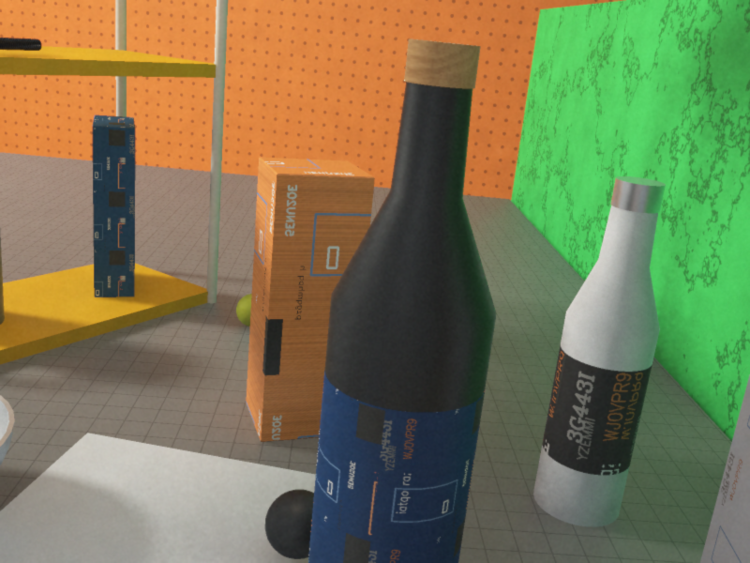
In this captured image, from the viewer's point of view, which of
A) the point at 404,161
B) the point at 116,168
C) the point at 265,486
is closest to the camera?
the point at 404,161

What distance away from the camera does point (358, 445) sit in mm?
346

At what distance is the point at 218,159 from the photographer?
0.824 metres

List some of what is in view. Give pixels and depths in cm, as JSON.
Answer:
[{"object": "bottle", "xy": [603, 368], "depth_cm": 49.7}]

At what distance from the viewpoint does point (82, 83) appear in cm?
284.1

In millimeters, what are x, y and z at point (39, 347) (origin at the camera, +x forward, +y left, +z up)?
(706, 301, -59)

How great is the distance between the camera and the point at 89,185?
1375 mm

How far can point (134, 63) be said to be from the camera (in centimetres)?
71.4

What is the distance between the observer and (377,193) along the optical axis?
1.554 metres

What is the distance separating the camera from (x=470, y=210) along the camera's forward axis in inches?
58.51

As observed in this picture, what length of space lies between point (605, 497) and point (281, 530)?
0.221 m

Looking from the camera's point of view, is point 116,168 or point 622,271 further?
point 116,168

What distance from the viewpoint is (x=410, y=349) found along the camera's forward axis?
327 mm

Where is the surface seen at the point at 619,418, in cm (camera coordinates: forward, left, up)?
(50.7, -15.8, -8.8)

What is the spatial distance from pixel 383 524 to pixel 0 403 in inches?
11.59

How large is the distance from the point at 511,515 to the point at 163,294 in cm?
47.0

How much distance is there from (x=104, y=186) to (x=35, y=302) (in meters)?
0.136

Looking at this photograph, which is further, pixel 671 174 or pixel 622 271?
pixel 671 174
